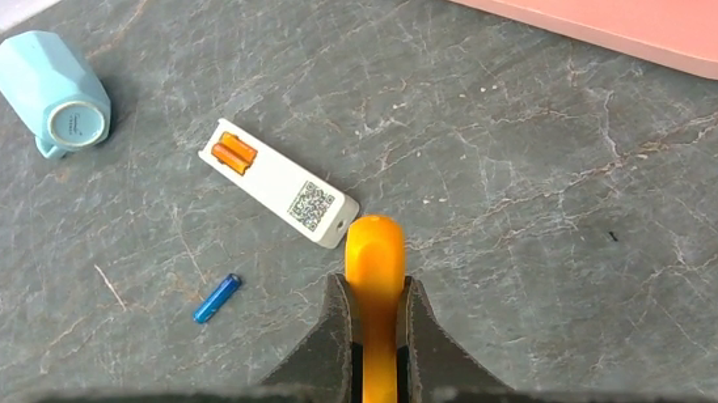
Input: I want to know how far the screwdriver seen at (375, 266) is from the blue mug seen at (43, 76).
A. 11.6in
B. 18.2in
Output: B.
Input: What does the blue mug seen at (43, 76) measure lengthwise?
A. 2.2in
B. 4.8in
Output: B.
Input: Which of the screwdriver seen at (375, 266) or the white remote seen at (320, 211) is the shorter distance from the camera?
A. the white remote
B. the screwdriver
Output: B.
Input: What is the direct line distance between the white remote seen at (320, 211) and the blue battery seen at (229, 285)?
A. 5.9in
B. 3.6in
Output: B.
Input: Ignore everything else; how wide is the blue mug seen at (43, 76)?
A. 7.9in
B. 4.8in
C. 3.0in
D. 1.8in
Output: C.
